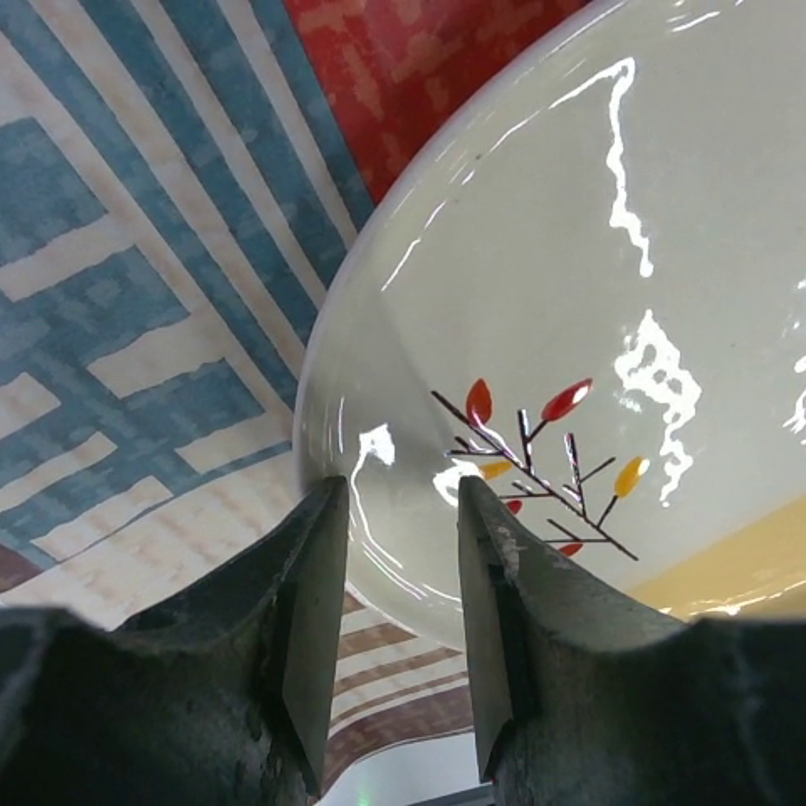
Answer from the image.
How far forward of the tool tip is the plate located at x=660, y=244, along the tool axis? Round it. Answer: About 3 cm along the axis.
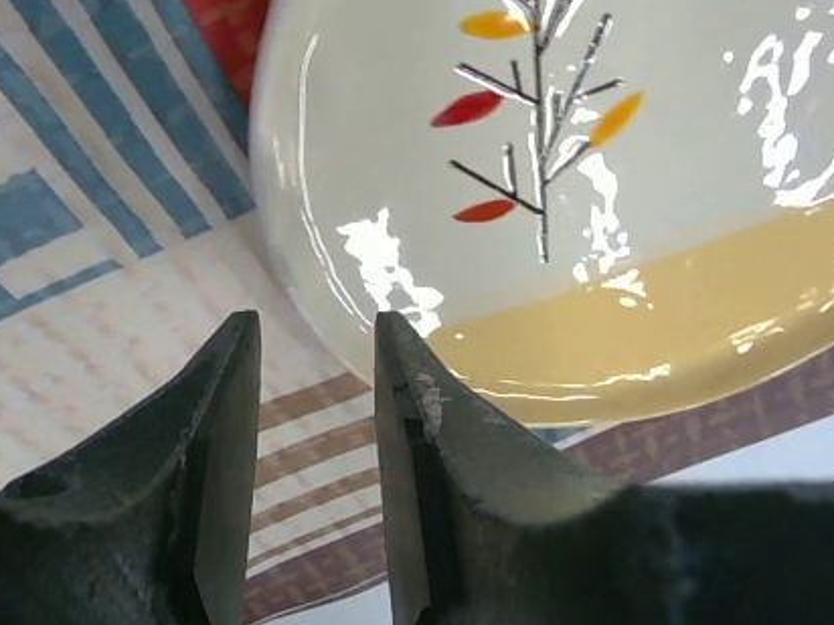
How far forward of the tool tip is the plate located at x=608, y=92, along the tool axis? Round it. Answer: About 4 cm along the axis.
